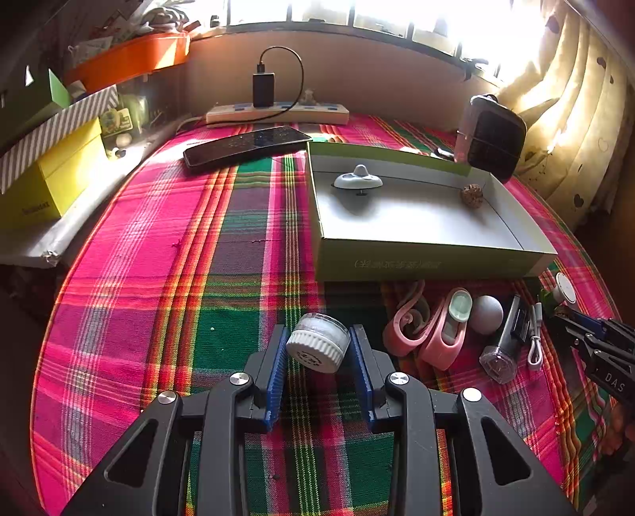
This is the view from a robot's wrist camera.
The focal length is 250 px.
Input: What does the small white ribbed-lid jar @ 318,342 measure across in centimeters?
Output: 2.5 centimetres
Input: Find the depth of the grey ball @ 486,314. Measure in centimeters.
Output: 12.3 centimetres
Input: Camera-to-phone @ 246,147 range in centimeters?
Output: 25.4 centimetres
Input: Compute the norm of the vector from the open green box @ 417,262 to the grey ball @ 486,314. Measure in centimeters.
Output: 5.7 centimetres
